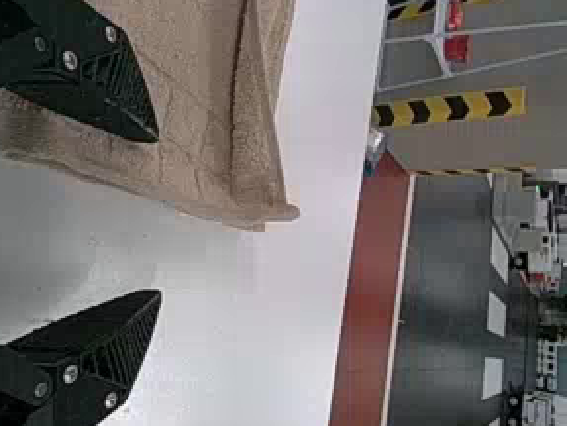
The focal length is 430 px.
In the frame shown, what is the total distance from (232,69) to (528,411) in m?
9.22

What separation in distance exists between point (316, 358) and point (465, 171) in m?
2.58

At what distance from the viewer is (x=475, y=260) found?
195.65 inches

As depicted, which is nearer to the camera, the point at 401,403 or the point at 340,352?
the point at 340,352

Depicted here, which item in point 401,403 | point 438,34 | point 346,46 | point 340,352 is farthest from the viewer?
point 401,403

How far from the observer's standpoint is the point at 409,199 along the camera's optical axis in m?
3.00

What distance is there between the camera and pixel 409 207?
3.00m

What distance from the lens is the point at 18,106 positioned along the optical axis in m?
0.17

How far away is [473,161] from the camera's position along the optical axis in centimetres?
250.4

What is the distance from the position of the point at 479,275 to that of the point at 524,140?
349.8 cm

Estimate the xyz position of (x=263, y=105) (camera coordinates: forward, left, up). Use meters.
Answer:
(0.252, 0.011, 0.063)

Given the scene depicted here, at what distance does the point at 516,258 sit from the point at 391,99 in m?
7.03

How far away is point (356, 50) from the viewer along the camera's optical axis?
0.42 m

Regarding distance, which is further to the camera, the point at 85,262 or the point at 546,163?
the point at 546,163

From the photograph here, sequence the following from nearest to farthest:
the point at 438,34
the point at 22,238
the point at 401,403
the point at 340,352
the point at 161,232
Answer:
1. the point at 22,238
2. the point at 161,232
3. the point at 438,34
4. the point at 340,352
5. the point at 401,403

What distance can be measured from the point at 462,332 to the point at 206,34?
15.792 ft

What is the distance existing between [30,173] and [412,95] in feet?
7.21

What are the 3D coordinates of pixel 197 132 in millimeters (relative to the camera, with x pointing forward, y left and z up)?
(235, 46, 44)

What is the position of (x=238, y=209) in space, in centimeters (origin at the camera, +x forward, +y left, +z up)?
(24.0, 2.5, 0.2)

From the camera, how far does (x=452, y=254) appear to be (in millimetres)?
4075

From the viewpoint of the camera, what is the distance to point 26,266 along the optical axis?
0.18 m

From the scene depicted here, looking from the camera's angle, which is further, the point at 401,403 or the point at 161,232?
the point at 401,403

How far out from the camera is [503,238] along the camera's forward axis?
22.264 ft
